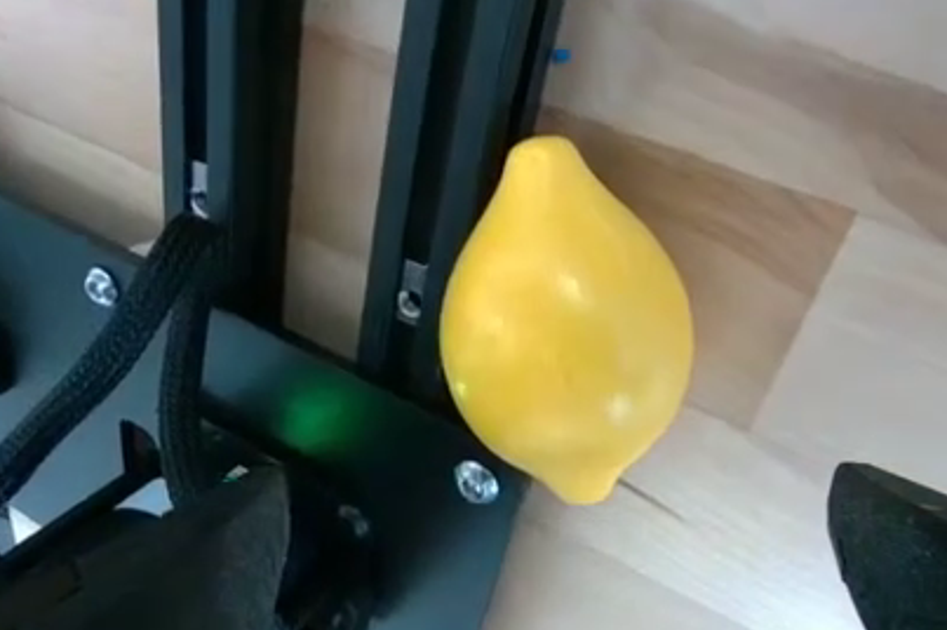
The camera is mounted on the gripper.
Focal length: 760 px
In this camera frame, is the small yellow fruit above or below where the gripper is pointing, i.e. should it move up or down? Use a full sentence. For the jaws to point directly at the small yellow fruit, the camera frame direction is up.
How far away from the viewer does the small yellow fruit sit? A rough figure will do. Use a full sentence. The camera's distance to the small yellow fruit comes out to 12 cm.
